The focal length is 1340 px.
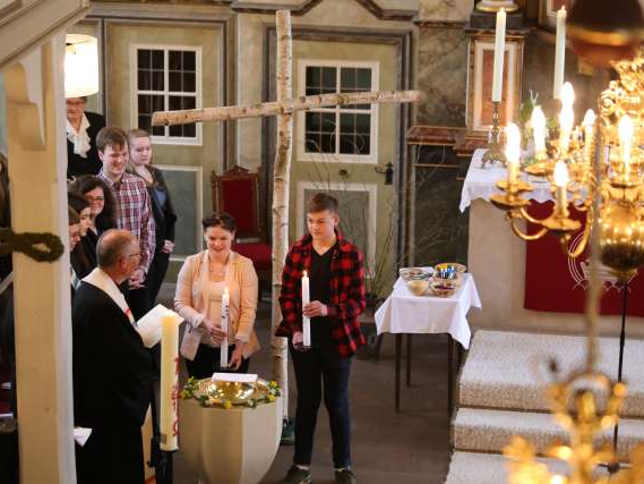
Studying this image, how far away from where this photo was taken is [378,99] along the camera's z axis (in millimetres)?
7629

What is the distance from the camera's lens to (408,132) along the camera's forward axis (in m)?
10.9

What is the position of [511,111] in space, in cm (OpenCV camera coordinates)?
(146, -100, 1031)

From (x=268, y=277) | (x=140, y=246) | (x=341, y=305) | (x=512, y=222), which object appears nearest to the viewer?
(x=512, y=222)

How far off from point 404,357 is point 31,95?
191 inches

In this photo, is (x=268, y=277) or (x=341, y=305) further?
(x=268, y=277)

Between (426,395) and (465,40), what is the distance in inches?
133

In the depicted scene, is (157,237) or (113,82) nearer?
(157,237)

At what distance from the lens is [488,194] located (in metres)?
8.54

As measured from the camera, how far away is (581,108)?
34.7 feet

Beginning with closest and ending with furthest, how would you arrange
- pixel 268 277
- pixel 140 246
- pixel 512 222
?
pixel 512 222, pixel 140 246, pixel 268 277

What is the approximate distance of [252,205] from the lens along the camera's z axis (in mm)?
11296

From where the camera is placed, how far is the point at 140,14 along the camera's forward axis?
11.7 metres

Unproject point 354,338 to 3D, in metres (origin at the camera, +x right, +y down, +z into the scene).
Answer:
(0.17, 0.50, 6.88)

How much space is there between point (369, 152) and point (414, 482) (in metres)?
4.99

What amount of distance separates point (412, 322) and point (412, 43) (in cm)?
400

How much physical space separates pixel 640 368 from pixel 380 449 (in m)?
1.65

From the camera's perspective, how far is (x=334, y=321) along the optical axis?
6.86 m

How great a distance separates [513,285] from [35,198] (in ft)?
13.5

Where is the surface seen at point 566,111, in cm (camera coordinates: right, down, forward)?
(91, -49, 500)

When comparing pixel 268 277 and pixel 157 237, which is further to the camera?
pixel 268 277

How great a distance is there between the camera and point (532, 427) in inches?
294

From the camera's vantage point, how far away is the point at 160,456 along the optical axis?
4480 millimetres
